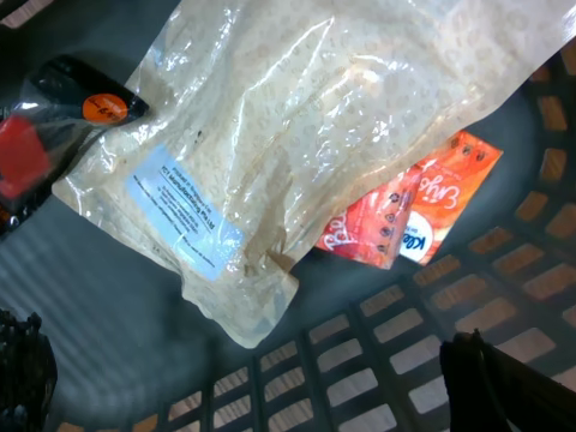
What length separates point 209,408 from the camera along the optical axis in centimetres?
23.6

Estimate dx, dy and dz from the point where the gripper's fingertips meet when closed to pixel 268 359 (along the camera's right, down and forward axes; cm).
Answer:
(-0.3, 5.7, 15.0)

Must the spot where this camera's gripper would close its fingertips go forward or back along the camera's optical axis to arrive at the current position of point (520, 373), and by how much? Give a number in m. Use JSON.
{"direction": "back", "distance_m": 0.019}

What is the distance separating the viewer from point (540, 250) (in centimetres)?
20.6

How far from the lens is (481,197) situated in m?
0.237

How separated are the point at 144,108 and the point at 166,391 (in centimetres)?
19.1

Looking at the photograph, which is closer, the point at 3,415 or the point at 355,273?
the point at 3,415

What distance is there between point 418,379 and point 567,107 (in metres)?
0.148

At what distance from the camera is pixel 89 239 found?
234 millimetres

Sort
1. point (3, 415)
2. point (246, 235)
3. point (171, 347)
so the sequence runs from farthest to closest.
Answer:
point (171, 347) > point (246, 235) > point (3, 415)

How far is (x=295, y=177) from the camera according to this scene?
188mm

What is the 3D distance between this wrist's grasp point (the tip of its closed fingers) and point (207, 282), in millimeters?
108

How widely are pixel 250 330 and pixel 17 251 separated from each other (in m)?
0.158

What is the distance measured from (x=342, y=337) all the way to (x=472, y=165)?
0.118 metres

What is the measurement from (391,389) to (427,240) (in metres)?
0.083

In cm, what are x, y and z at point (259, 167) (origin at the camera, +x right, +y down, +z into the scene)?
(-1.4, -2.3, 18.6)

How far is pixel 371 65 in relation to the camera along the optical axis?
0.171 meters

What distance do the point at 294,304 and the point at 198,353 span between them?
7.5 cm

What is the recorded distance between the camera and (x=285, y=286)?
0.196 m

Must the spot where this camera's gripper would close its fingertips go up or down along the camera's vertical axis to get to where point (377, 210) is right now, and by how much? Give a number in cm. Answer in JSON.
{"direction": "up", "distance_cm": 3.7}

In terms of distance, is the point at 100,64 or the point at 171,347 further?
the point at 171,347

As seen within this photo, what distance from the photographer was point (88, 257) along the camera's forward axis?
9.35 inches

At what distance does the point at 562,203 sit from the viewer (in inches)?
8.29

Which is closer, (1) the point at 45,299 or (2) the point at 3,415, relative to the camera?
(2) the point at 3,415

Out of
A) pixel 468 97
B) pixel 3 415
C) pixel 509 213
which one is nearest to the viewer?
pixel 3 415

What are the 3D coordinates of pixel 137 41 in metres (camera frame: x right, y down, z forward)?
(-0.082, -0.095, 0.205)

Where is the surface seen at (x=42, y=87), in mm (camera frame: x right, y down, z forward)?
(-117, -62, 175)
